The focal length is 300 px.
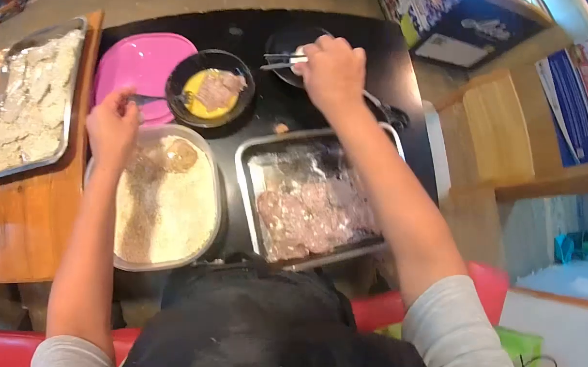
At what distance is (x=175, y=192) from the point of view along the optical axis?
48.9 cm

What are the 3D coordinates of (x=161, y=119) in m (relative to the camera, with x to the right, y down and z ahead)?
(-0.258, -0.134, 0.536)

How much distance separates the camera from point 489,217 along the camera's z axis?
153.9 cm

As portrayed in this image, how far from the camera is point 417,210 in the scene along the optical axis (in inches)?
12.65

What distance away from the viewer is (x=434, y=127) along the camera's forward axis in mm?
1027

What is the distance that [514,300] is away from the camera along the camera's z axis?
154.6 cm

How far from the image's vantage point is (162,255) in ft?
1.515

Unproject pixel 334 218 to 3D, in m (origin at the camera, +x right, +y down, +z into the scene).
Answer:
(0.081, 0.070, 0.591)

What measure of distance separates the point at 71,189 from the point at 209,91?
32.5cm

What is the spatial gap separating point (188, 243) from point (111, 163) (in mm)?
218

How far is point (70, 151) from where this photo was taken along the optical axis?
0.437 m

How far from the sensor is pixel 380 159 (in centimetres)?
34.6

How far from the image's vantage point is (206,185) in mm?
496

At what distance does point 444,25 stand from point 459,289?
137.8cm

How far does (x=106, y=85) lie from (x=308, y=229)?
1.720 ft

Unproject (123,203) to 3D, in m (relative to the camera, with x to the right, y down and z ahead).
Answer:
(-0.301, 0.026, 0.464)

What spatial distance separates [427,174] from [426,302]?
1.511 feet

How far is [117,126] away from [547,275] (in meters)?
2.683
